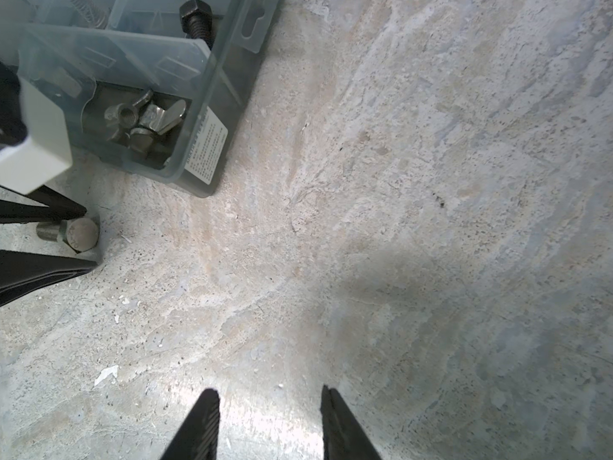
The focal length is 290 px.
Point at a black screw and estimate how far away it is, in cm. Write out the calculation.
Pixel: (197, 16)
Edge pixels: (181, 24), (213, 22)
Size in pixels = √((213 − 181)² + (24 − 22)²) = 32 px
Physical size ≈ 2.2 cm
Depth = focal length × physical size / size in pixels = 290 × 2.2 / 32 = 19.9 cm
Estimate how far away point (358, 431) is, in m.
0.07
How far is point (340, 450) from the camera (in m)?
0.07
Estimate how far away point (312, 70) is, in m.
0.18
